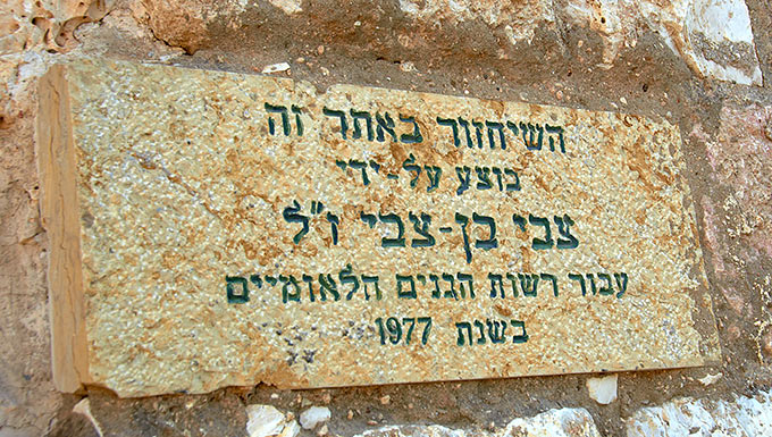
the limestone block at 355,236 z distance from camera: 96 centimetres
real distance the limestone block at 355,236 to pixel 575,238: 21 centimetres
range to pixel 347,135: 98 centimetres
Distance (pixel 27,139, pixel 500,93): 42 centimetres
